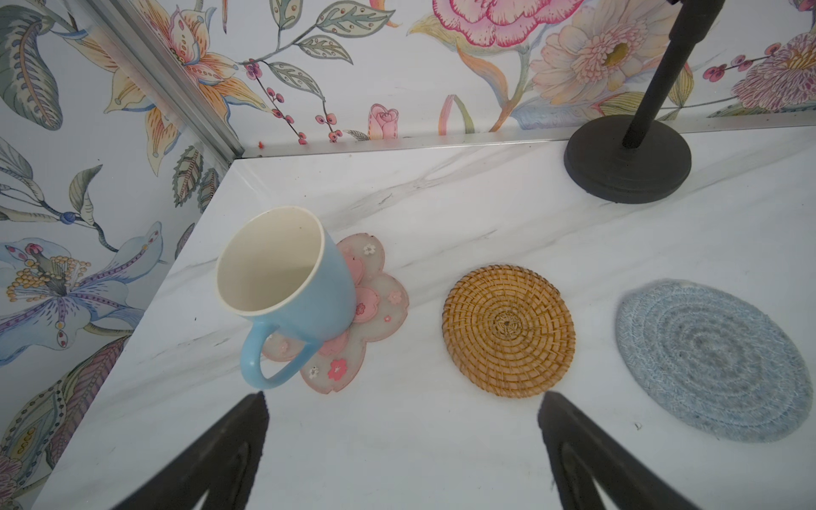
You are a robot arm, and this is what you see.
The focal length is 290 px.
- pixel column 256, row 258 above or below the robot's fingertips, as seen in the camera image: above
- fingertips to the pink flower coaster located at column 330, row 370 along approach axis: 12.4 centimetres
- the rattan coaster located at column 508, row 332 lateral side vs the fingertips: right
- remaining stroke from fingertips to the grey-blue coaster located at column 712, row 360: 8.5 centimetres
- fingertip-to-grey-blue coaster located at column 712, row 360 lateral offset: right by 22.3 centimetres
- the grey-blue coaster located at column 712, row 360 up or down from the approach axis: down
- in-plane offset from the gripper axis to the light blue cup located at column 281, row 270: left by 10.5 centimetres, then down by 4.3 centimetres
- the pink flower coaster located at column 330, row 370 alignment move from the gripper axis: left by 6.4 centimetres, then down by 12.1 centimetres
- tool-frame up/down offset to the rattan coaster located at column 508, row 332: down by 8.0 centimetres
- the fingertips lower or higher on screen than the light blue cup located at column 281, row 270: lower
